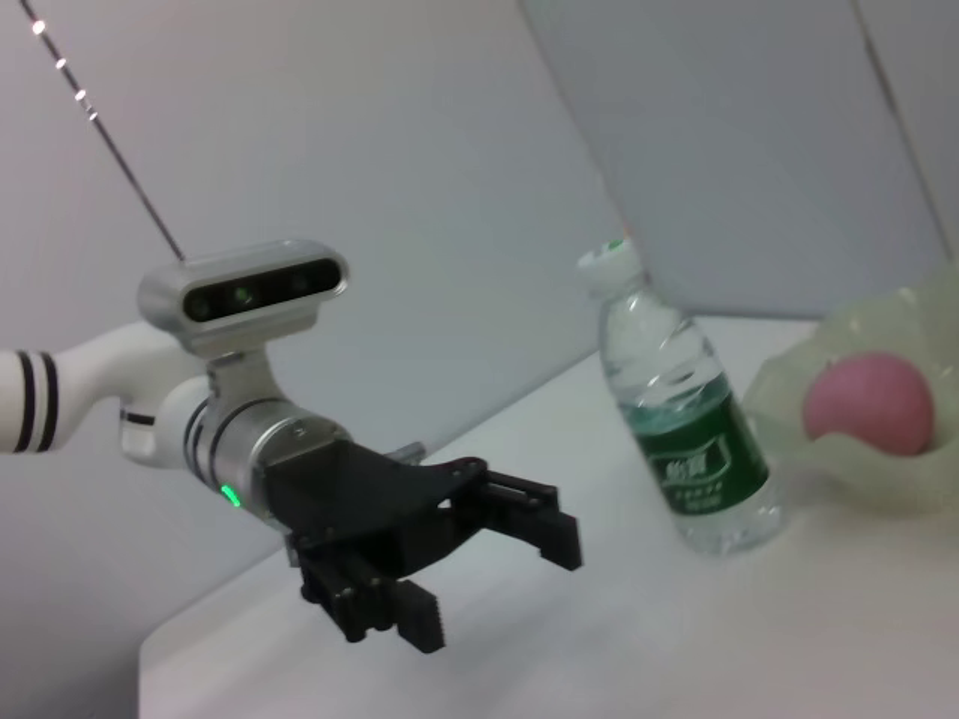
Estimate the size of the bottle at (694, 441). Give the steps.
True size ≈ 17.9 cm
Endpoints: (606, 246), (744, 549)
Size in the image = sqrt((744 - 606)^2 + (549 - 246)^2) = 333 px
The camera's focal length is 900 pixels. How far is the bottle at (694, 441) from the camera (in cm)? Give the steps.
Distance = focal length * true size / size in the image = 900 * 17.9 / 333 = 48.4 cm
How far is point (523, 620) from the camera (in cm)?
53.2
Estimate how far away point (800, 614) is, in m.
0.423
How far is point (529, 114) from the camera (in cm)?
91.4
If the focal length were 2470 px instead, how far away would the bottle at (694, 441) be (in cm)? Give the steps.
Distance = focal length * true size / size in the image = 2470 * 17.9 / 333 = 132.8 cm
